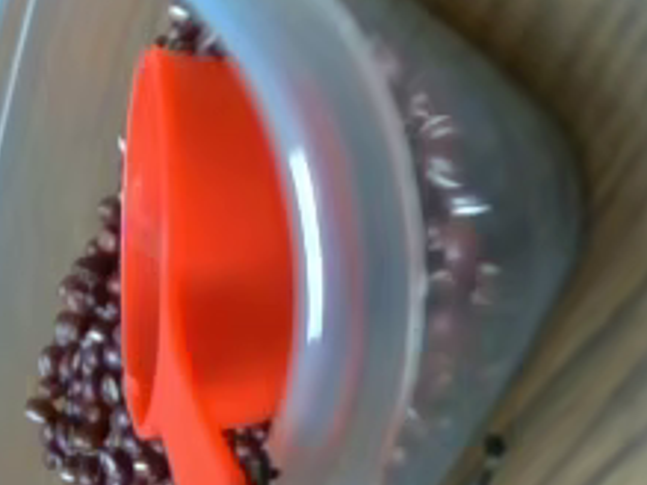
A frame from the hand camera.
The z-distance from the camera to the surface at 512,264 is 143 millimeters.
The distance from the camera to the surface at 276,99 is 106 millimeters.
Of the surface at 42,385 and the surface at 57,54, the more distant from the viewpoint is the surface at 42,385.
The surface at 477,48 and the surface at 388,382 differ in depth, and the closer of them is the surface at 388,382.
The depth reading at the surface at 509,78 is 173 millimeters.
